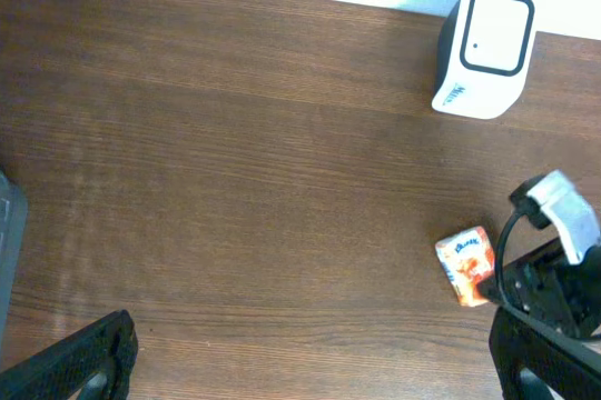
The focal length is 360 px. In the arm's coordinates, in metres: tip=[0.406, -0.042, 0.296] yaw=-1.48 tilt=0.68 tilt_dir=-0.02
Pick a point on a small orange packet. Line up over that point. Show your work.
Small orange packet: pixel (464, 250)
Going straight down, the gripper lands at: (289, 294)
Error right in the picture ≈ 0.188 m
Error up in the picture ≈ 0.048 m
Picture right, in the arm's axes = (cos(yaw), sin(yaw)) = (cos(-1.48), sin(-1.48)) = (0.091, -0.996)
Picture up, in the arm's axes = (-sin(yaw), cos(yaw)) = (0.996, 0.091)
Move = error right * picture right + error up * picture up = 0.188 * (0.091, -0.996) + 0.048 * (0.996, 0.091) = (0.065, -0.183) m
New position = tip + move = (0.406, -0.042) + (0.065, -0.183) = (0.471, -0.225) m
Distance to move = sqrt(0.065^2 + (-0.183)^2) = 0.194 m
Lined up to begin with (within 0.02 m)? 0.194 >= 0.02, so no
